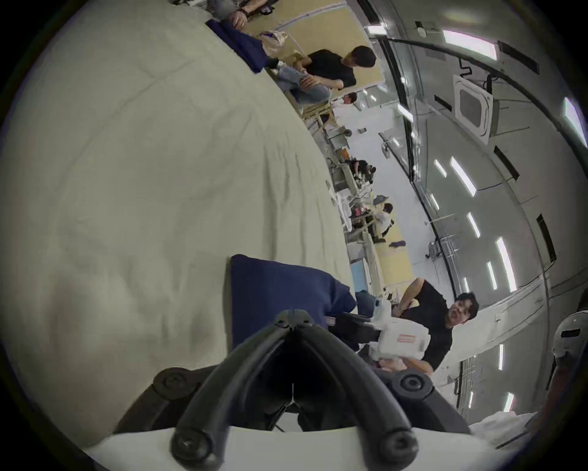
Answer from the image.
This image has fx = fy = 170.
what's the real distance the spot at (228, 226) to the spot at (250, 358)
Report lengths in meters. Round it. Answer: 0.16
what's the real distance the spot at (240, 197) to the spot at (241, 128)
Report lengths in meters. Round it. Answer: 0.16
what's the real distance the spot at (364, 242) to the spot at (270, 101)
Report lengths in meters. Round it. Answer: 2.95
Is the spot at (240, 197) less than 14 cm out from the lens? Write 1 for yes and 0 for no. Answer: 0
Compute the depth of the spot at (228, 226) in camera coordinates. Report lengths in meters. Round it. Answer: 0.20
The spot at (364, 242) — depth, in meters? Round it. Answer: 3.02
